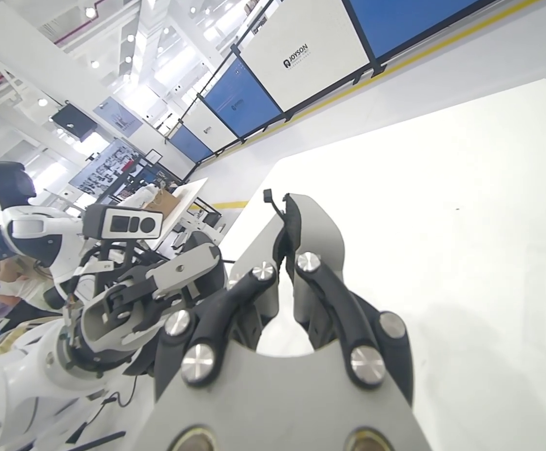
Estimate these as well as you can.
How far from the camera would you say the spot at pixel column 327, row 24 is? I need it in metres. 1.861
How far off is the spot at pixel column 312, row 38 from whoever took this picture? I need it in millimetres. 2015
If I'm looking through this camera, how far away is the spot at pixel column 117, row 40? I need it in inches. 172.6
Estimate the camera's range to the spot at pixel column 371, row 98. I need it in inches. 71.7
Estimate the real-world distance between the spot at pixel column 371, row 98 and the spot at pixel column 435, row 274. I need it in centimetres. 211.0
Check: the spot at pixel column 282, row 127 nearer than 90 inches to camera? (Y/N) N
